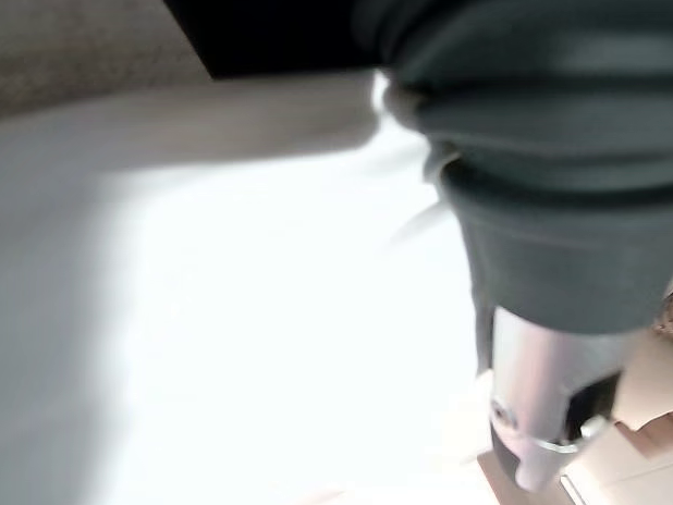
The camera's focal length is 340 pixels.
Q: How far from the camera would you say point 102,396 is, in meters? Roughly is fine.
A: ~0.10 meters
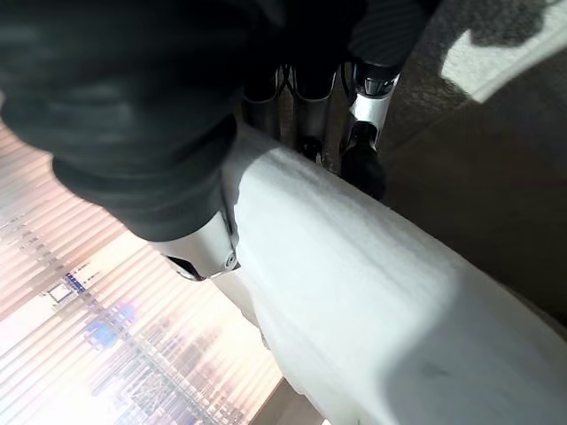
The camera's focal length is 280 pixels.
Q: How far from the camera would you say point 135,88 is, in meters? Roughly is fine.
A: ~0.05 meters
